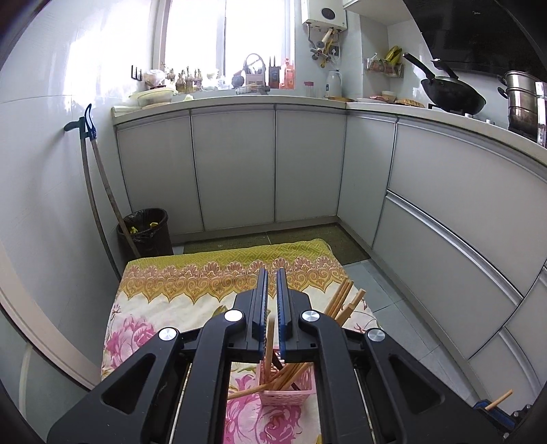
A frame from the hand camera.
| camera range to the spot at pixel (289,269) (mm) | 536 |
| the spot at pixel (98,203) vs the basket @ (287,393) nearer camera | basket @ (287,393) |
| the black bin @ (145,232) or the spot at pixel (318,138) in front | black bin @ (145,232) |
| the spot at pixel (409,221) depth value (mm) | 707 |
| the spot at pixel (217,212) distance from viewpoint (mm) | 1089 |
